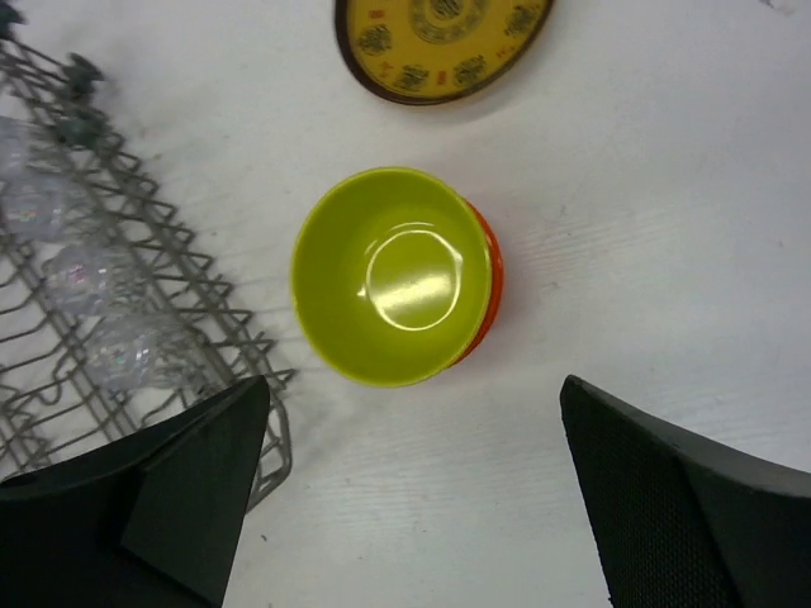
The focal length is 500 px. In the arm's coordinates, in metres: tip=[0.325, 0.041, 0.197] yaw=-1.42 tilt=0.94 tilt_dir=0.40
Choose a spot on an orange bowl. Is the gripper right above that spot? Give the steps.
Orange bowl: at (497, 259)
Spot straight below the gripper: (506, 346)
Offset right in the image ≈ 0.005 m
Offset up in the image ≈ 0.049 m
Image right, in the arm's axes = (cos(yaw), sin(yaw)) = (cos(-1.42), sin(-1.42)) = (0.150, -0.989)
Image up, in the arm's axes = (-sin(yaw), cos(yaw)) = (0.989, 0.150)
Move = offset right × image right + offset up × image up = 0.005 × (0.150, -0.989) + 0.049 × (0.989, 0.150) = (0.049, 0.002) m
New position = tip + move = (0.325, 0.041) + (0.049, 0.002) = (0.374, 0.043) m
Distance to move = √(0.049² + 0.002²) = 0.049 m
Lined up (within 0.02 m)? 0.049 ≥ 0.02, so no
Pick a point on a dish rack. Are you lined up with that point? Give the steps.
Dish rack: at (57, 417)
Spot straight below the gripper: (506, 346)
Offset right in the image ≈ -0.398 m
Offset up in the image ≈ -0.068 m
Image right, in the arm's axes = (cos(yaw), sin(yaw)) = (cos(-1.42), sin(-1.42)) = (0.150, -0.989)
Image up, in the arm's axes = (-sin(yaw), cos(yaw)) = (0.989, 0.150)
Move = offset right × image right + offset up × image up = -0.398 × (0.150, -0.989) + (-0.068) × (0.989, 0.150) = (-0.127, 0.383) m
New position = tip + move = (0.325, 0.041) + (-0.127, 0.383) = (0.198, 0.424) m
Distance to move = √((-0.127)² + 0.383²) = 0.404 m
Lined up (within 0.02 m)? 0.404 ≥ 0.02, so no
